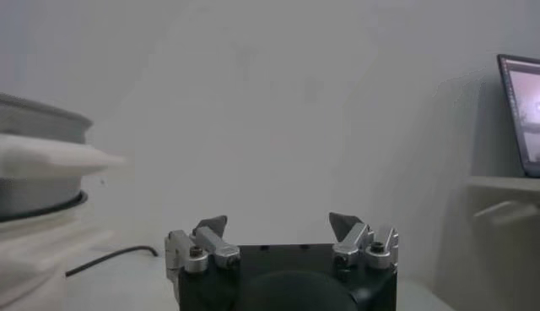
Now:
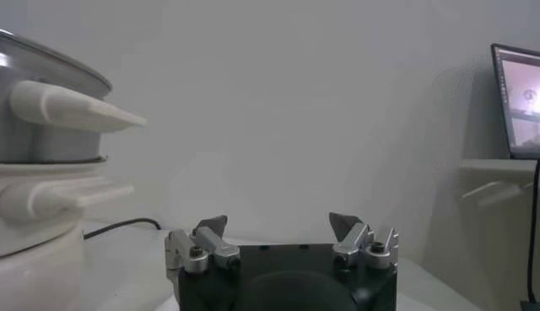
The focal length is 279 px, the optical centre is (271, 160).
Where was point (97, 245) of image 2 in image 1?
[89, 278]
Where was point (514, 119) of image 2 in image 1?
[526, 133]
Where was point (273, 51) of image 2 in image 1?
[270, 70]
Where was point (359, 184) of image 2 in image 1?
[364, 204]
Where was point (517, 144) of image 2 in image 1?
[531, 159]
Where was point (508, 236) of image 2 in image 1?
[526, 256]
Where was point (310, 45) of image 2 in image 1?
[308, 62]
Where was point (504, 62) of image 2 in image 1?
[511, 73]
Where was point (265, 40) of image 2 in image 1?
[261, 59]
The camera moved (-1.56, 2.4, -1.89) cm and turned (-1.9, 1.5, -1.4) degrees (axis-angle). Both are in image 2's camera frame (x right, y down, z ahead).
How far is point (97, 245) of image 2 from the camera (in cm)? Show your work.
Match in image 1: (89, 278)
Lens distortion: small
Corrected for the turn = (89, 278) rotated by (1.9, -1.5, 1.4) degrees = (78, 265)
Parallax in y = 265 - 245 = 20 px
Pixels from centre = 265 - 160 = 105 px
Depth = (focal length * move down - pixels from centre * move ahead) / parallax = (279 * 2.4 - 105 * (-1.89)) / 20 = (669.6 - (-198.45)) / 20 = 868.05 / 20 = 43.4 cm
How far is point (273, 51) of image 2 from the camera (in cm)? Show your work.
Match in image 1: (270, 70)
Lens distortion: small
Corrected for the turn = (270, 70) rotated by (1.9, -1.5, 1.4) degrees = (265, 60)
Parallax in y = 60 - 51 = 9 px, too small to triangulate
Depth by eye: about 55.3 cm
